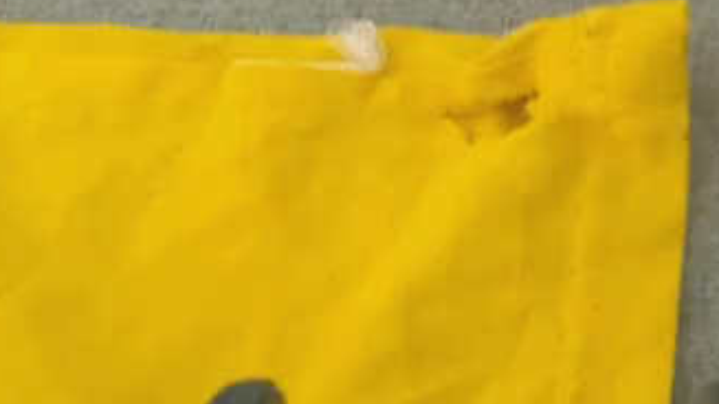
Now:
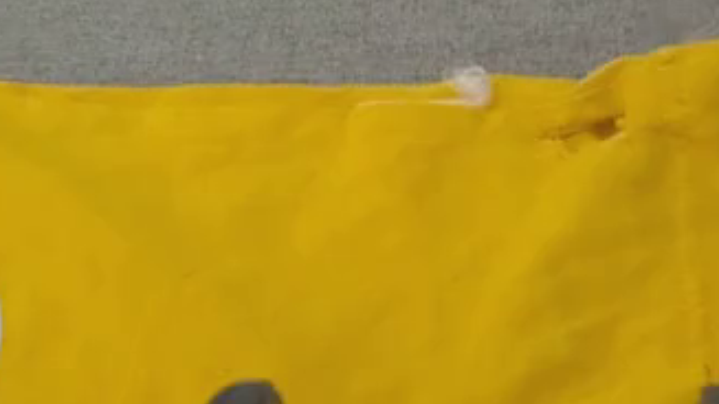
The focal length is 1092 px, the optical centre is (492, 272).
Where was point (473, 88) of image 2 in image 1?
[363, 50]
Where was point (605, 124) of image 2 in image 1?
[515, 106]
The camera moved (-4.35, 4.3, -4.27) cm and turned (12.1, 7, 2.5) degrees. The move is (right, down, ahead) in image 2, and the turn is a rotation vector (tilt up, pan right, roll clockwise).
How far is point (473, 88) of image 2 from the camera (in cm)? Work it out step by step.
In image 1: (363, 50)
Lens distortion: small
Corrected for the turn = (363, 50) rotated by (-12.1, -7, -2.5) degrees = (224, 290)
Shift in x = 224 − 473 = -249 px
Pixels from centre = 224 − 492 = -268 px
Depth = (focal length × move right − pixels from centre × move ahead) / shift = (1092 × (-4.35) − (-268) × (-4.27)) / (-249) = (-4750.2 − 1144.36) / (-249) = -5894.56 / (-249) = 23.7 cm
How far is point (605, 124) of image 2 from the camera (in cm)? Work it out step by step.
In image 1: (515, 106)
Lens distortion: small
Corrected for the turn = (515, 106) rotated by (-12.1, -7, -2.5) degrees = (379, 340)
Shift in x = 379 − 605 = -226 px
Pixels from centre = 379 − 492 = -113 px
Depth = (focal length × move right − pixels from centre × move ahead) / shift = (1092 × (-4.35) − (-113) × (-4.27)) / (-226) = (-4750.2 − 482.51) / (-226) = -5232.71 / (-226) = 23.2 cm
